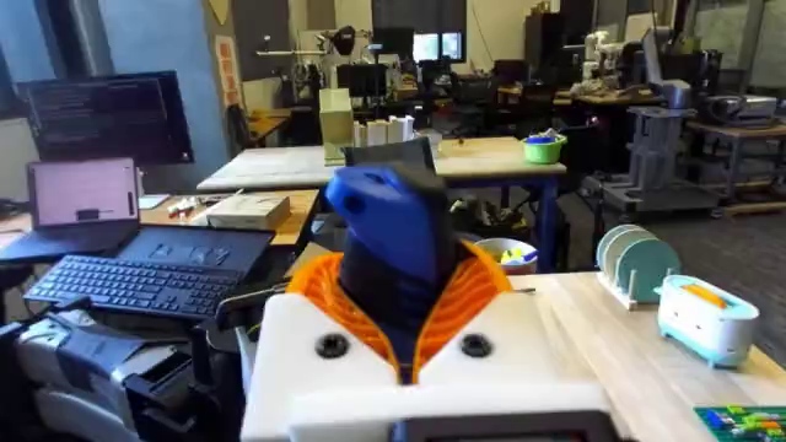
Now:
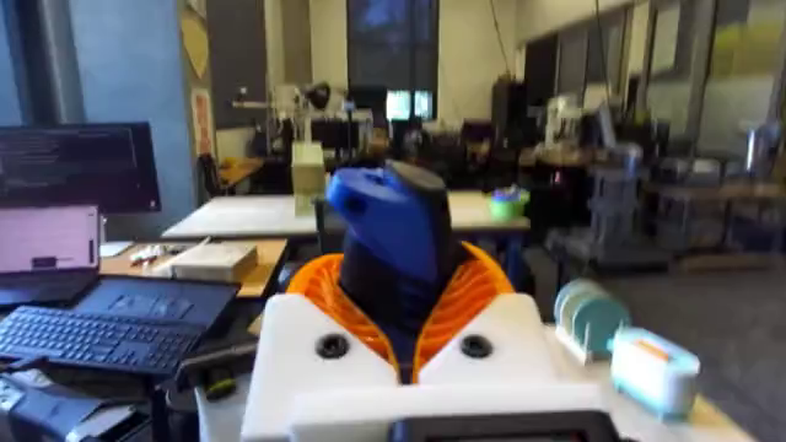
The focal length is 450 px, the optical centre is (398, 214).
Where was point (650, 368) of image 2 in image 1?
[702, 316]
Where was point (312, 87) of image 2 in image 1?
[336, 32]
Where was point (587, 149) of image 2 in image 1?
[629, 85]
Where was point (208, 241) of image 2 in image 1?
[241, 192]
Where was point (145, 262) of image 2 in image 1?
[182, 213]
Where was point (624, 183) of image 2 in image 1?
[668, 124]
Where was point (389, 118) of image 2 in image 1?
[417, 61]
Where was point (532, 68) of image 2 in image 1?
out of view
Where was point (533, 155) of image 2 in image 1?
[570, 93]
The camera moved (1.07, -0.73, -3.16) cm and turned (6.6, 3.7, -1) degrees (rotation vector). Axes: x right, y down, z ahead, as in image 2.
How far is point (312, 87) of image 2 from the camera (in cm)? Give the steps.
In image 1: (336, 32)
Lens distortion: small
With the camera's turn undone = (336, 32) rotated by (-6.6, -3.7, 1) degrees = (312, 87)
Shift in x = 312 - 312 = 0 px, too small to triangulate
Estimated depth ≈ 524.9 cm
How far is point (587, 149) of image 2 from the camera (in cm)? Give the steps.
In image 1: (629, 85)
Lens distortion: small
With the camera's turn undone = (629, 85) rotated by (-6.6, -3.7, 1) degrees = (590, 146)
Shift in x = 590 - 587 = 3 px, too small to triangulate
Estimated depth ≈ 466.8 cm
